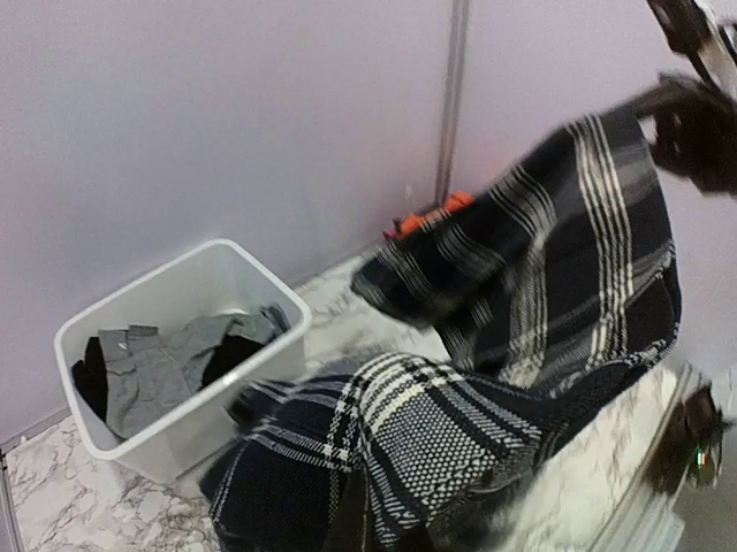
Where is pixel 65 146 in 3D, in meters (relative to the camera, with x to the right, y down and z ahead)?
(-0.416, -0.184, 0.383)

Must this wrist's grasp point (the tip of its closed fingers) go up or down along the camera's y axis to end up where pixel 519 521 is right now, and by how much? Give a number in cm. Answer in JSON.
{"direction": "down", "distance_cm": 27.2}

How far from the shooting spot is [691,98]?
0.177 meters

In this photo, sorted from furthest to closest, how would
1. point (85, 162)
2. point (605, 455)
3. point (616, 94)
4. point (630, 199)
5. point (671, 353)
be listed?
point (671, 353), point (616, 94), point (605, 455), point (85, 162), point (630, 199)

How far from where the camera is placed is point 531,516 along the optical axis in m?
0.442

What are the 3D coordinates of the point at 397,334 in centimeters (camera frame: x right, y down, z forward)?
(4.0, 9.1, 69.7)

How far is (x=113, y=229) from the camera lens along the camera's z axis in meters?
0.493

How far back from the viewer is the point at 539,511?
1.464ft

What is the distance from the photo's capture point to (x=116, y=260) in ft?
1.708

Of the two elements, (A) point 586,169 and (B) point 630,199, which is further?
(A) point 586,169

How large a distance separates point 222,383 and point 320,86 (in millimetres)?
502

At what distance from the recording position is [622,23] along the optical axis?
0.460 metres

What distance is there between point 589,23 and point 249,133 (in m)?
0.621

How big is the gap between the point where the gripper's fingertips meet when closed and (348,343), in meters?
0.591

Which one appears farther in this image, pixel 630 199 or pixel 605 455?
pixel 605 455

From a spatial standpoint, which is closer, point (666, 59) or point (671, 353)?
point (666, 59)

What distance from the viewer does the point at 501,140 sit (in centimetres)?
79.3

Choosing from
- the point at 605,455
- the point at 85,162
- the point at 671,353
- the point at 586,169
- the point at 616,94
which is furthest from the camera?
the point at 671,353

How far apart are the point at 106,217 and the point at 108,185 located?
50mm

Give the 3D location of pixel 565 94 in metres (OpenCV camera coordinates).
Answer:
(0.361, -0.359, 0.619)

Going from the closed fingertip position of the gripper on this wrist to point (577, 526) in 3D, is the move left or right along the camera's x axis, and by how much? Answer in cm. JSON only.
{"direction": "right", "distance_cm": 28.2}

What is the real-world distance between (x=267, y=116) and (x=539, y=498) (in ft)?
2.354

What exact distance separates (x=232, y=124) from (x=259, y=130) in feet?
0.170

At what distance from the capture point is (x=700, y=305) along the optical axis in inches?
22.15

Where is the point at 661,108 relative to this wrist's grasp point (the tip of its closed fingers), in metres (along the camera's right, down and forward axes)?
(0.192, -0.171, 0.102)

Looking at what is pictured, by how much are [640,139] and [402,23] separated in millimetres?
609

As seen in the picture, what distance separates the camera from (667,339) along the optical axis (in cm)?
13.7
